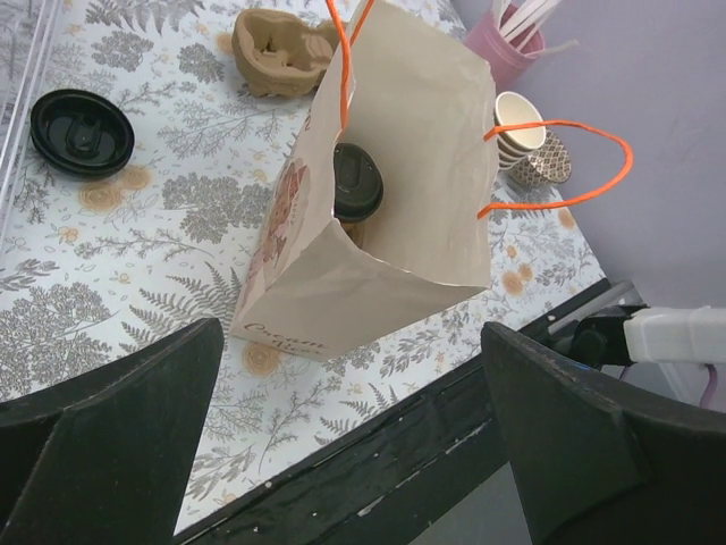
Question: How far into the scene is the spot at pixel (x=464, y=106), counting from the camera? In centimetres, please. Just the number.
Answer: 38.0

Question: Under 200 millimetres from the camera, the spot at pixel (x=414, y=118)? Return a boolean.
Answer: false

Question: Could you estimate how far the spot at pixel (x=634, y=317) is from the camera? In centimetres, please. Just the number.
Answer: 52.3

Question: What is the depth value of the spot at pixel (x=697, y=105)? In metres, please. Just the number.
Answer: 0.659

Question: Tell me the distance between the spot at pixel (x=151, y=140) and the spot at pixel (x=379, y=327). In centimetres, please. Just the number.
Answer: 34.9

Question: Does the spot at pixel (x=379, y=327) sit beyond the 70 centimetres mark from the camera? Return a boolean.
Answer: false

